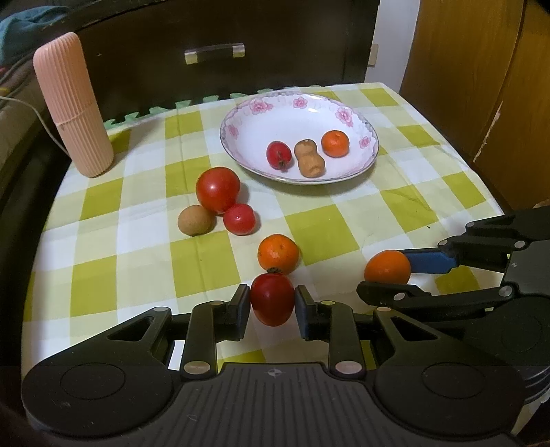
### Looking at the big tomato at (x=217, y=189), how wide is it?
around 4.2 cm

### How wide does the brown round fruit measure?
around 2.9 cm

### Need the farther of the tangerine and the flowered white plate from the camera.
the flowered white plate

### What's the camera depth reading for the ribbed pink cylinder?
around 18.7 cm

### Depth reading at the big tomato at (x=217, y=189)?
around 22.0 cm

